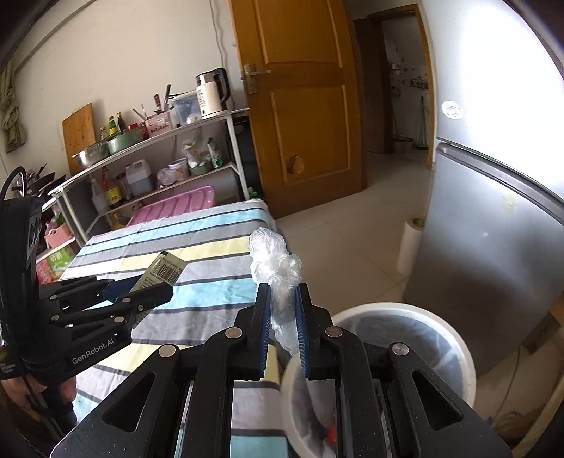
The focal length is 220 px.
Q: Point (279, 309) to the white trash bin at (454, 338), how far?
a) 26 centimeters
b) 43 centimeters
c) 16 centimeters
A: a
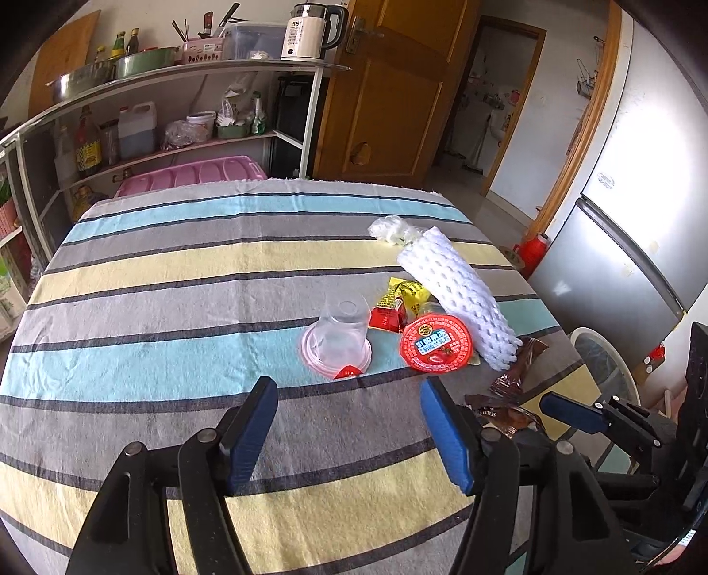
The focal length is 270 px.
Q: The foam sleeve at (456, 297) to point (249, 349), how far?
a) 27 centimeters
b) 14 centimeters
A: b
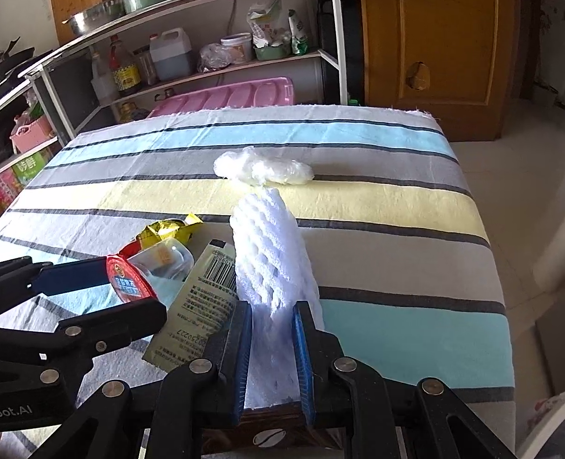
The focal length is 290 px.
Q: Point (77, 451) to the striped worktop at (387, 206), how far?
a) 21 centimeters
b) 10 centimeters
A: a
